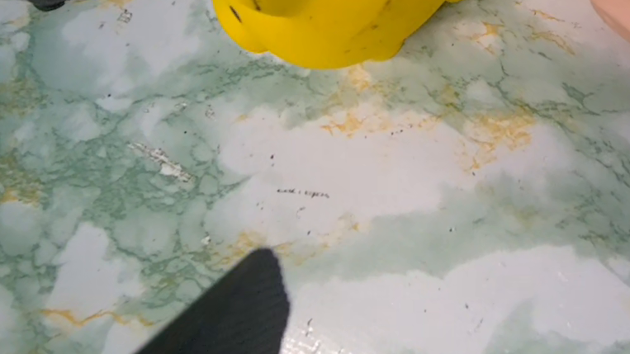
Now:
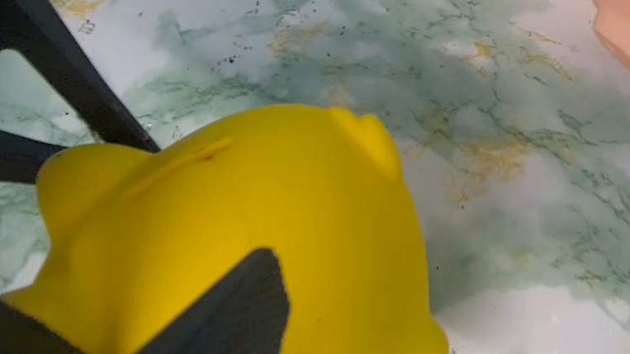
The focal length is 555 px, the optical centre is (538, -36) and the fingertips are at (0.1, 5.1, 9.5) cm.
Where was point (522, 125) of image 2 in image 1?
[528, 98]
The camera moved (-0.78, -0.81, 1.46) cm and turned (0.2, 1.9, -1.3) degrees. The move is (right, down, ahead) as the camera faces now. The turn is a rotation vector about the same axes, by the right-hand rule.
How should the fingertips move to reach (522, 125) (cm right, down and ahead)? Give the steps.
Match in image 1: (528, 98)
Lens distortion: small
Corrected for the turn = (528, 98) rotated by (-0.2, -1.9, 1.3) degrees = (506, 100)
Disparity in y = 100 - 125 = -25 px
Pixels from centre = 100 - (-36) = 136 px
Depth = (focal length * move down - pixels from centre * move ahead) / disparity = (555 * (-0.81) - 136 * 1.46) / (-25) = (-449.55 - 198.56) / (-25) = -648.11 / (-25) = 25.9 cm
Right of the camera: about -0.8 cm
Down from the camera: about 7.1 cm
Offset = (right, down, depth) - fingertips = (-0.8, 7.1, 25.9) - (0.1, 5.1, 9.5) = (-0.9, 2.0, 16.4) cm
Between the fingers? no
